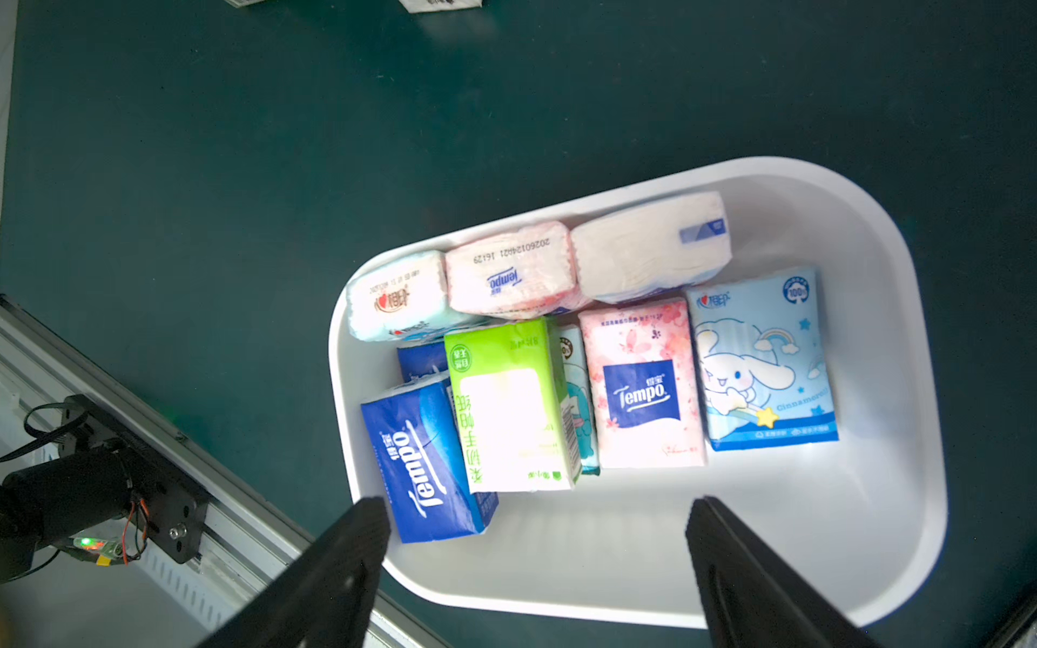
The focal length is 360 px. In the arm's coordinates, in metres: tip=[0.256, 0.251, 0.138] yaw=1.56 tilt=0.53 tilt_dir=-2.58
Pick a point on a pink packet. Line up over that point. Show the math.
Pink packet: at (635, 338)
Going straight down, the gripper lands at: (590, 419)
Offset right in the image ≈ 0.023 m
Offset up in the image ≈ 0.040 m
Image right, in the arm's axes = (cos(yaw), sin(yaw)) = (cos(1.56), sin(1.56)) = (0.011, 1.000)
Image up, in the arm's axes = (-sin(yaw), cos(yaw)) = (-1.000, 0.011)
Move = offset right * image right + offset up * image up = 0.023 * (0.011, 1.000) + 0.040 * (-1.000, 0.011) = (-0.040, 0.023) m
Goal = tip + move = (0.256, 0.251) + (-0.040, 0.023) = (0.216, 0.274) m
Distance to move = sqrt((-0.040)^2 + 0.023^2) = 0.046 m
Lined up before the move (within 0.02 m)? 0.046 >= 0.02, so no
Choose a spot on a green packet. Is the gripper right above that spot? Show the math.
Green packet: at (520, 446)
Going straight down, the gripper lands at: (590, 419)
Offset right in the image ≈ -0.027 m
Offset up in the image ≈ -0.005 m
Image right, in the arm's axes = (cos(yaw), sin(yaw)) = (cos(1.56), sin(1.56)) = (0.011, 1.000)
Image up, in the arm's axes = (-sin(yaw), cos(yaw)) = (-1.000, 0.011)
Move = offset right * image right + offset up * image up = -0.027 * (0.011, 1.000) + (-0.005) * (-1.000, 0.011) = (0.005, -0.027) m
Goal = tip + move = (0.256, 0.251) + (0.005, -0.027) = (0.261, 0.224) m
Distance to move = sqrt(0.005^2 + (-0.027)^2) = 0.027 m
Lined up (within 0.02 m)? 0.027 >= 0.02, so no
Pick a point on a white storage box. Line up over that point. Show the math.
White storage box: at (585, 552)
Going straight down, the gripper lands at: (590, 419)
Offset right in the image ≈ -0.002 m
Offset up in the image ≈ -0.067 m
Image right, in the arm's axes = (cos(yaw), sin(yaw)) = (cos(1.56), sin(1.56)) = (0.011, 1.000)
Image up, in the arm's axes = (-sin(yaw), cos(yaw)) = (-1.000, 0.011)
Move = offset right * image right + offset up * image up = -0.002 * (0.011, 1.000) + (-0.067) * (-1.000, 0.011) = (0.067, -0.003) m
Goal = tip + move = (0.256, 0.251) + (0.067, -0.003) = (0.323, 0.248) m
Distance to move = sqrt(0.067^2 + (-0.003)^2) = 0.067 m
Lined up before the move (within 0.02 m)? 0.067 >= 0.02, so no
